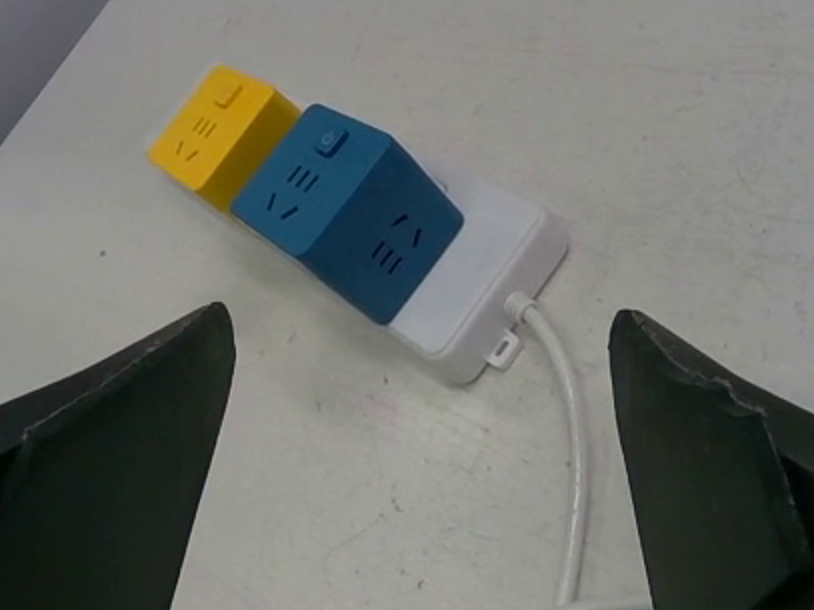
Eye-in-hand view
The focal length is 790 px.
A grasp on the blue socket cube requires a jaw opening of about 0.06 m.
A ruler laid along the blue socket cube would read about 0.08 m.
